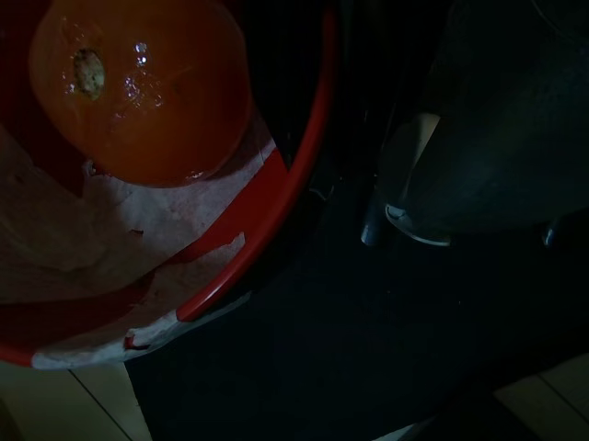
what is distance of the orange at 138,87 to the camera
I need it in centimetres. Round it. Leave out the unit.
10

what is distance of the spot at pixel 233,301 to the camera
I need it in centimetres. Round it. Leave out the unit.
7

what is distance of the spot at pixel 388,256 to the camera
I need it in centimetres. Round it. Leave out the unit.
59

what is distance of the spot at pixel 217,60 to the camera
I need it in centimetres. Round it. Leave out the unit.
10

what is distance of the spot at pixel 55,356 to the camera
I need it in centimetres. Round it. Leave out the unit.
8

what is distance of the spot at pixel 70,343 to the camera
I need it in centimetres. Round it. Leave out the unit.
8

